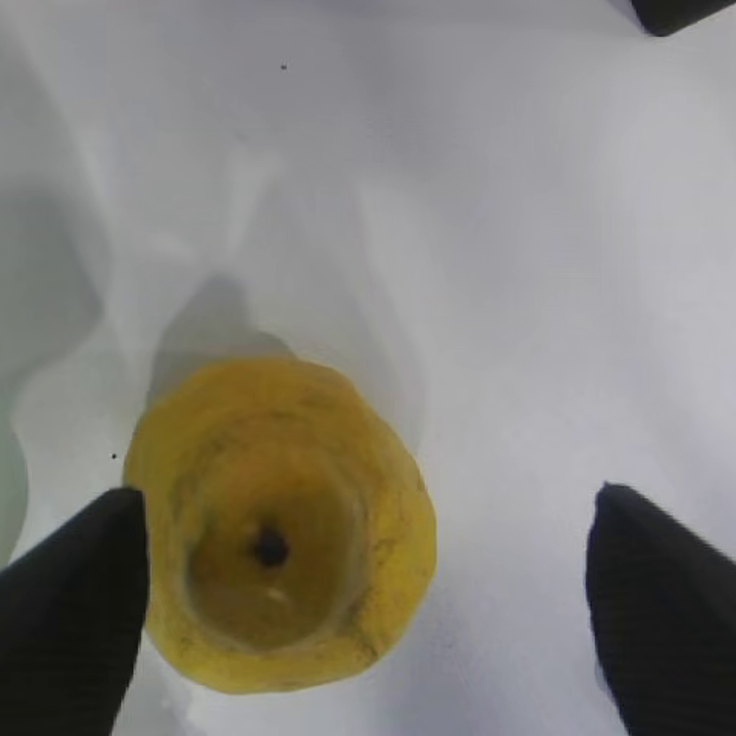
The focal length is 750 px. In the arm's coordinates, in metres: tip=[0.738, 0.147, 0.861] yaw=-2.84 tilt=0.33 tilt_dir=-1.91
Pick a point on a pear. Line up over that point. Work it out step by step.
Pear: pixel (279, 529)
Spot straight below the gripper: (361, 529)
Error right in the image ≈ -0.015 m
Error up in the image ≈ 0.003 m
Image right, in the arm's axes = (cos(yaw), sin(yaw)) = (cos(-2.84), sin(-2.84)) = (-0.955, -0.297)
Image up, in the arm's axes = (-sin(yaw), cos(yaw)) = (0.297, -0.955)
Move = error right × image right + error up × image up = -0.015 × (-0.955, -0.297) + 0.003 × (0.297, -0.955) = (0.015, 0.002) m
Target = tip + move = (0.738, 0.147) + (0.015, 0.002) = (0.753, 0.149) m
Length of the move = √(0.015² + 0.002²) = 0.015 m
Lined up already (within 0.02 m)? 0.015 < 0.02, so yes
